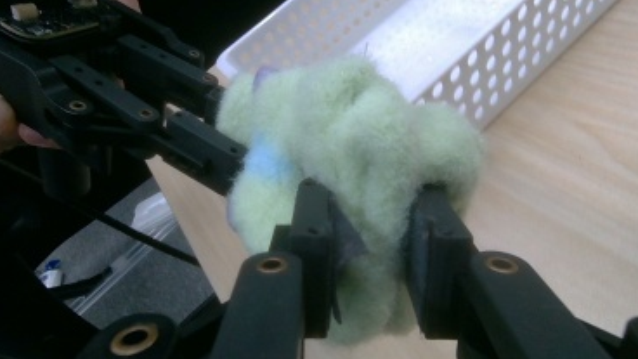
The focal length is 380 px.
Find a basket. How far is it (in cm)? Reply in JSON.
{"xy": [460, 32], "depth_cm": 34.9}
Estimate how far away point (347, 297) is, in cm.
8.9
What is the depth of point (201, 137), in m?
0.143
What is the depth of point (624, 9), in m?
0.283
